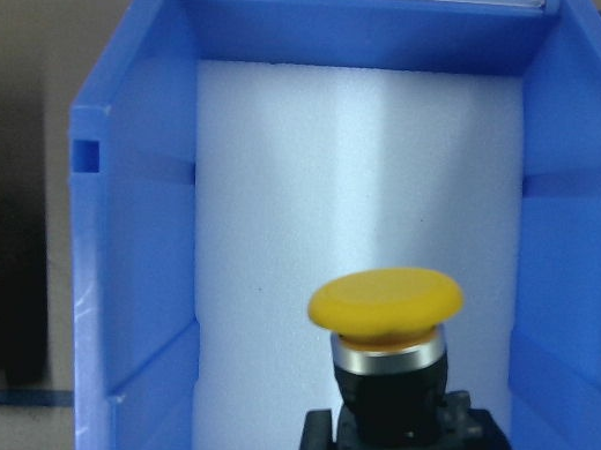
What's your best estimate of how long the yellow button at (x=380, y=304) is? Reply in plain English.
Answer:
The longest measurement of the yellow button at (x=380, y=304) is around 4.2cm.
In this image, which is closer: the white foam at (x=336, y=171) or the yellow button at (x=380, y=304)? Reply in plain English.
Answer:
Comparing the white foam at (x=336, y=171) and the yellow button at (x=380, y=304), the smaller distance from the camera belongs to the yellow button.
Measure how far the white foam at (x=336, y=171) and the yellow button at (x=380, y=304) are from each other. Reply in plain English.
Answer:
Going straight from the white foam at (x=336, y=171) to the yellow button at (x=380, y=304) covers 15.8cm.
